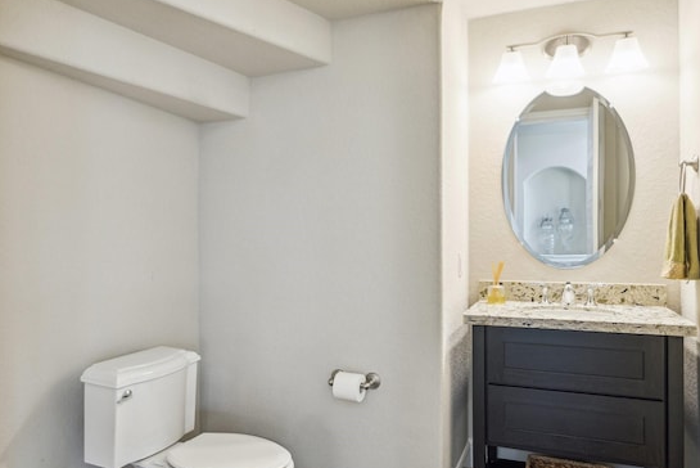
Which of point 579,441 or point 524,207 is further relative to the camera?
point 524,207

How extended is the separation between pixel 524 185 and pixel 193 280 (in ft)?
5.61

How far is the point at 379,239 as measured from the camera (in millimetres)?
2262

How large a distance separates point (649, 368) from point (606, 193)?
0.91 meters

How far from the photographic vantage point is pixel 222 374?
258cm

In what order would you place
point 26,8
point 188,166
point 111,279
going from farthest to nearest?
point 188,166
point 111,279
point 26,8

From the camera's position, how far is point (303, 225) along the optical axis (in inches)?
94.8

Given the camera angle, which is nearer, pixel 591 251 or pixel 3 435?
pixel 3 435

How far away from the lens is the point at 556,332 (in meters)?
2.03

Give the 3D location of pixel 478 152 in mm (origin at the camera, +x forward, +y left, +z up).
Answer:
(2710, -655, 415)

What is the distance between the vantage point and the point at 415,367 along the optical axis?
2191mm

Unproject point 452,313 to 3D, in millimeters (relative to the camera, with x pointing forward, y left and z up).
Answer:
(2339, -456, -352)

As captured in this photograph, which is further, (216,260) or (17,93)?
(216,260)

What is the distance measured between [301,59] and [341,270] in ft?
3.04

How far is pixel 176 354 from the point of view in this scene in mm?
2112

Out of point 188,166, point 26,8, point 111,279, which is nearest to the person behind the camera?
point 26,8

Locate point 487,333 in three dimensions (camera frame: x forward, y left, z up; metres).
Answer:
(2.10, -0.55, -0.40)

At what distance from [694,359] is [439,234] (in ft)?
4.09

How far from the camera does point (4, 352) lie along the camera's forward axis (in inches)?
68.9

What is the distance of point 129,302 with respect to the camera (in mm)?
2228

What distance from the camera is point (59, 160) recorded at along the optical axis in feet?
6.40

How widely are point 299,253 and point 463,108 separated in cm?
107

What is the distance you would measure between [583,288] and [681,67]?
42.1 inches
